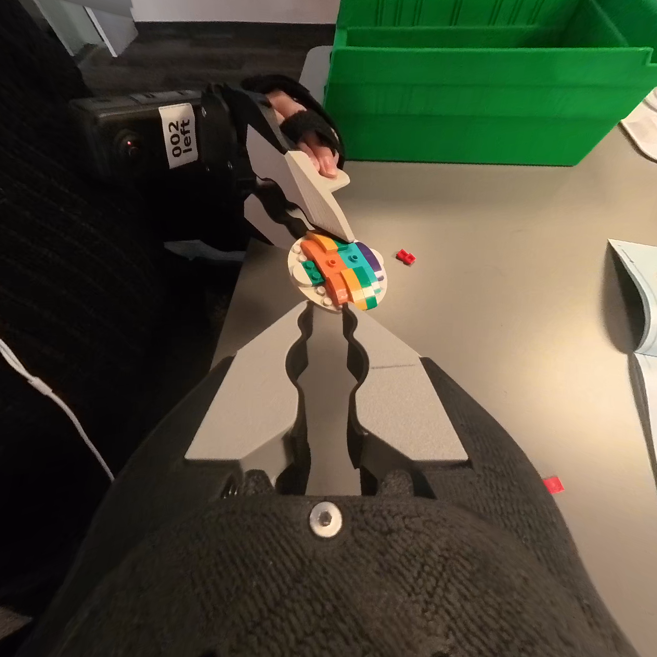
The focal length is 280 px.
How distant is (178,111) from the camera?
0.194 meters

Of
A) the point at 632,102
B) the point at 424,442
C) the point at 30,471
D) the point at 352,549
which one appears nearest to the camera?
the point at 352,549

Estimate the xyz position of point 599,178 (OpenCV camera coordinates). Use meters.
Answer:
(0.293, -0.162, 0.298)

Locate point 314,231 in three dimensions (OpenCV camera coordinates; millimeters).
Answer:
(-9, -60, 172)

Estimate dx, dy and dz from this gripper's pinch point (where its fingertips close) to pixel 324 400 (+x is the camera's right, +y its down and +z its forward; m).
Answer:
(-0.002, 0.068, 0.055)

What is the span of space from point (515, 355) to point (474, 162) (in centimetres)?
23.0

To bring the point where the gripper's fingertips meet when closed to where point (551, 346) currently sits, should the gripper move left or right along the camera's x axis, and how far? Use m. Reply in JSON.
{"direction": "right", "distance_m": 0.178}

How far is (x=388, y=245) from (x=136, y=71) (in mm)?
2682

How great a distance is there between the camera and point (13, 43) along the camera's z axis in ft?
0.554

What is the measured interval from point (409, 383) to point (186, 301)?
272 mm

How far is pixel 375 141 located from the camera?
0.976 ft

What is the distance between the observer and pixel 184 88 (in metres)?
1.755

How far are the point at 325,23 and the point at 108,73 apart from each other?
155.1cm

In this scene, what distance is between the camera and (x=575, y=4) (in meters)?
0.324

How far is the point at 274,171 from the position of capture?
0.176 m

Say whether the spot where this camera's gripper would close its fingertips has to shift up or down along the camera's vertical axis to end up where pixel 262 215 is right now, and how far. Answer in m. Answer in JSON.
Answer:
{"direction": "up", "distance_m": 0.071}

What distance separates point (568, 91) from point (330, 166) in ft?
0.760

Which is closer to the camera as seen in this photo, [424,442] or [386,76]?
[424,442]

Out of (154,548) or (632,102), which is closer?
(154,548)

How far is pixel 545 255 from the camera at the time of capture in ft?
0.843

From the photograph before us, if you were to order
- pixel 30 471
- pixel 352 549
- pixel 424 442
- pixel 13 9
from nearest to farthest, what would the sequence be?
pixel 352 549 → pixel 424 442 → pixel 30 471 → pixel 13 9

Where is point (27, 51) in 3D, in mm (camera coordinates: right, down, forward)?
(-193, -177, 177)

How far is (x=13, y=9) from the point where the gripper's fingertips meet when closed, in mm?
279

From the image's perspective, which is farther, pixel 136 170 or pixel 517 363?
pixel 517 363

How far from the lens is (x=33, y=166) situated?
0.520ft

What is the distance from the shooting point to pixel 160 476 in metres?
0.061

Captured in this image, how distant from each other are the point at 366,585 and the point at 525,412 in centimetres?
21.0
